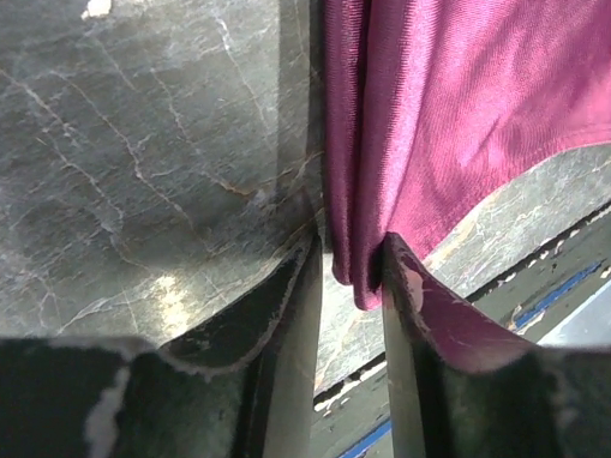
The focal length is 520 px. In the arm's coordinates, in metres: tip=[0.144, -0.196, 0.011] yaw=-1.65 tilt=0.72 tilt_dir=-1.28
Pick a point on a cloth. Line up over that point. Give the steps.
Cloth: pixel (528, 2)
Going straight down, the gripper lands at: (348, 242)
Error right in the picture ≈ 0.074 m
Error up in the picture ≈ 0.052 m
Picture right, in the arm's axes = (cos(yaw), sin(yaw)) = (cos(-1.65), sin(-1.65)) = (-0.079, -0.997)
Picture up, in the arm's axes = (-sin(yaw), cos(yaw)) = (0.997, -0.079)
Move = error right * picture right + error up * picture up = 0.074 * (-0.079, -0.997) + 0.052 * (0.997, -0.079) = (0.046, -0.078) m
Goal = tip + move = (0.144, -0.196) + (0.046, -0.078) = (0.190, -0.274) m
Length of the move = sqrt(0.046^2 + (-0.078)^2) = 0.091 m
Lined up before moving (within 0.02 m)? 0.091 >= 0.02, so no
